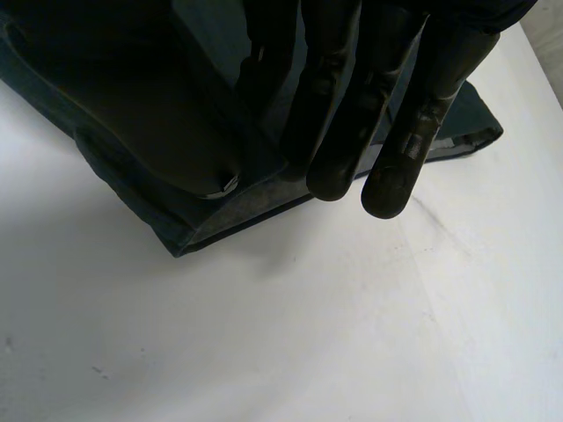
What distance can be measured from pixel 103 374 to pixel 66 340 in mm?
19

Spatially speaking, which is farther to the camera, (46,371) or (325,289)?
(325,289)

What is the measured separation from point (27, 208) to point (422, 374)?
9.12 inches

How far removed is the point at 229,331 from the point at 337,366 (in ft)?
0.217

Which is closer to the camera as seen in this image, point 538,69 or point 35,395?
point 35,395

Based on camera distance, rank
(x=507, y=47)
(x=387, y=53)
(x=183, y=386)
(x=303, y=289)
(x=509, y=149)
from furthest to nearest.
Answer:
(x=507, y=47)
(x=509, y=149)
(x=303, y=289)
(x=183, y=386)
(x=387, y=53)

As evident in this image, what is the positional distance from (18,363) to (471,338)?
0.889 ft

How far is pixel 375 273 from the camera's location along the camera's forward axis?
221 millimetres

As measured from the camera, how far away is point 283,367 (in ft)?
0.562

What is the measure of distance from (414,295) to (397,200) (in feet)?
0.466

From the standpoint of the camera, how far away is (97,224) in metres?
0.151

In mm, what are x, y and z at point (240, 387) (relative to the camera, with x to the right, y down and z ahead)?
(-17, 82, 158)

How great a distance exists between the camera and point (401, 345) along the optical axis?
0.214m

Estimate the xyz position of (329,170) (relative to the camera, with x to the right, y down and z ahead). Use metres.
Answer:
(0.018, -0.014, 0.125)

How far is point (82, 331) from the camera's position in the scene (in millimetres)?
137

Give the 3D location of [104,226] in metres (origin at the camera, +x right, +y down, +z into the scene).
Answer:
(-0.077, 0.008, 0.152)

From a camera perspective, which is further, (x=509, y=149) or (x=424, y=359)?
(x=509, y=149)

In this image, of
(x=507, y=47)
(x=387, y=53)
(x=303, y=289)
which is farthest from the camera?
(x=507, y=47)

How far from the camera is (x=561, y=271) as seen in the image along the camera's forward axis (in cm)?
37.4

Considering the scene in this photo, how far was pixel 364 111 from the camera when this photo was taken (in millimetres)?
125

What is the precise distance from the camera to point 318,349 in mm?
184

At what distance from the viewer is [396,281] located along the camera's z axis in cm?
22.9

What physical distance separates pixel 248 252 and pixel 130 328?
0.065 metres
